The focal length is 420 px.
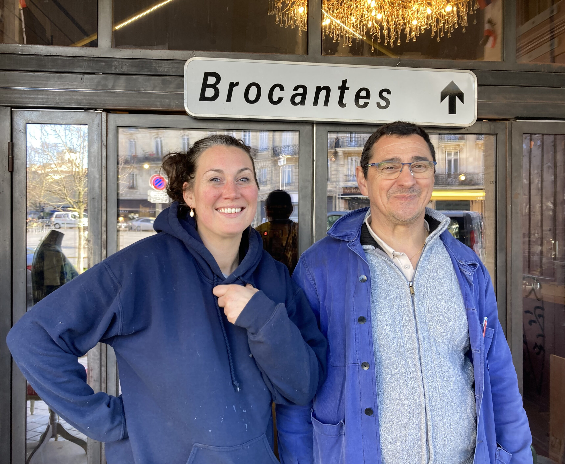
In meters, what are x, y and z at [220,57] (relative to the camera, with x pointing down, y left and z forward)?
(-1.04, 0.37, 2.49)

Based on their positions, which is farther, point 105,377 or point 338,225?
point 105,377

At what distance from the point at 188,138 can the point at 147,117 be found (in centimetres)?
27

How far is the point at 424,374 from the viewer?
1.51 meters

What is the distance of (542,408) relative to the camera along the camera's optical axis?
2785 millimetres

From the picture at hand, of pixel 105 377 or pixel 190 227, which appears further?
pixel 105 377

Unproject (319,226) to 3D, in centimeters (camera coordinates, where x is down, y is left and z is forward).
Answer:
(-4, -23, 262)

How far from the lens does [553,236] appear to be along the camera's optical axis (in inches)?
110

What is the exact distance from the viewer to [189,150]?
1.63 metres

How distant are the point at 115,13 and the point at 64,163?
0.96 m

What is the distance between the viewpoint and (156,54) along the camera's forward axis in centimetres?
249

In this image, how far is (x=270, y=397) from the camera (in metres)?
1.45

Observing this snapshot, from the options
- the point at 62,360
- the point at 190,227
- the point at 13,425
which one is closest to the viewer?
the point at 62,360

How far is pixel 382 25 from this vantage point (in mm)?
2740

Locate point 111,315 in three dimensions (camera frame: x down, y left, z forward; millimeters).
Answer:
(255, 524, 1283)

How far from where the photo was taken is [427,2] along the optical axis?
2.81 m

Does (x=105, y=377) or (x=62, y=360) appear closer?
(x=62, y=360)

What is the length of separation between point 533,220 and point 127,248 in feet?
8.48

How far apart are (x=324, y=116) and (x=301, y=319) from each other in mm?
1410

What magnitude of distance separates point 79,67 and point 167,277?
172 centimetres

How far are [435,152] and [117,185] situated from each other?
6.23 feet

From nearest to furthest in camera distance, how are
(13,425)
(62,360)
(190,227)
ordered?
(62,360), (190,227), (13,425)

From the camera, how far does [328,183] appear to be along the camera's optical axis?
2.64 meters
